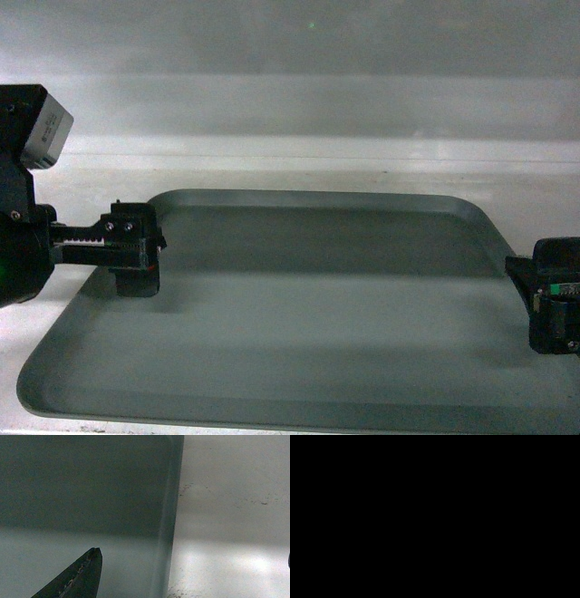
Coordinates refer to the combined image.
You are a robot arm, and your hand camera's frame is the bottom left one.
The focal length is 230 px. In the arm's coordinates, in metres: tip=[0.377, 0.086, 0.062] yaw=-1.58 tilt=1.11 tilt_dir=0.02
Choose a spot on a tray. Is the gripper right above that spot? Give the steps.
Tray: pixel (71, 473)
Spot straight below the gripper: (192, 579)
Gap right in the picture ≈ -0.091 m
Gap up in the picture ≈ 0.077 m
Picture right, in the arm's axes = (cos(yaw), sin(yaw)) = (cos(-1.58), sin(-1.58)) = (-0.009, -1.000)
Picture up, in the arm's axes = (-sin(yaw), cos(yaw)) = (1.000, -0.009)
Move = gap right · picture right + gap up · picture up = -0.091 · (-0.009, -1.000) + 0.077 · (1.000, -0.009) = (0.078, 0.090) m
Target = tip + move = (0.377, 0.086) + (0.078, 0.090) = (0.455, 0.176) m
Distance to move = √(0.078² + 0.090²) = 0.119 m
Lined up (within 0.02 m)? 0.119 ≥ 0.02, so no
